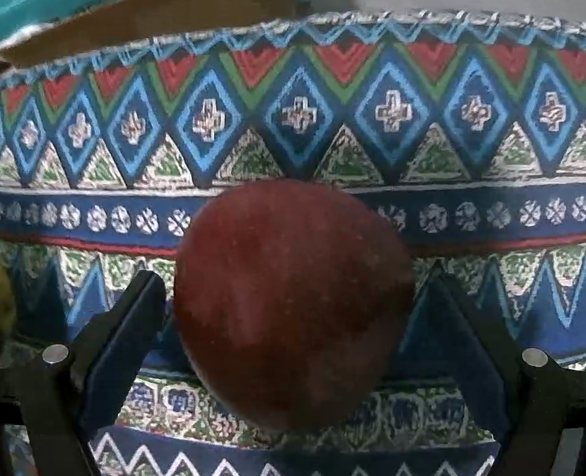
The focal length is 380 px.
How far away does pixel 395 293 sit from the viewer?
0.091 metres

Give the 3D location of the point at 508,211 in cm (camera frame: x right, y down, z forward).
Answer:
(8.5, -0.8, 13.3)

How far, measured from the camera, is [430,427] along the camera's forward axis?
0.129 metres

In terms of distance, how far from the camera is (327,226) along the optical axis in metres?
0.084

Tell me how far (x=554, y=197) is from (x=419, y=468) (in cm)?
12.2

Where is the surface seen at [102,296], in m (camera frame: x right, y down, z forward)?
(-0.084, 0.028, 0.153)

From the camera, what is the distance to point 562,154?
12.6 cm

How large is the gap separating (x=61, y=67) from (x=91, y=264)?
10.4 cm

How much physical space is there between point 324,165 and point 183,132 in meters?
0.059

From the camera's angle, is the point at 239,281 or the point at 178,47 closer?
the point at 239,281

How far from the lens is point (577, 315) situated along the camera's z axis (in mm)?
124

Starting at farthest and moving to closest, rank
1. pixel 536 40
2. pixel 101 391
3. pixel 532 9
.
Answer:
pixel 532 9 > pixel 536 40 > pixel 101 391

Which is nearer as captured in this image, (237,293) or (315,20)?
(237,293)

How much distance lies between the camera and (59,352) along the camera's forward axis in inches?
2.91

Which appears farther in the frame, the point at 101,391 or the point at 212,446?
the point at 212,446

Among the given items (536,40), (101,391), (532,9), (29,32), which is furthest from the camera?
(532,9)

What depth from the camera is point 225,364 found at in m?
0.086

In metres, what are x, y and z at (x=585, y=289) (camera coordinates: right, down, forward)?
(0.122, 0.027, 0.125)

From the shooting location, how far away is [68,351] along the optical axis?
0.244 feet

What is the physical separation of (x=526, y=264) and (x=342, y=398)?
0.306 ft

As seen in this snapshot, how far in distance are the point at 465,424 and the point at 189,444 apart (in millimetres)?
110

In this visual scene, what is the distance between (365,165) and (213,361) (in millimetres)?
90

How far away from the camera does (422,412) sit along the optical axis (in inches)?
5.14
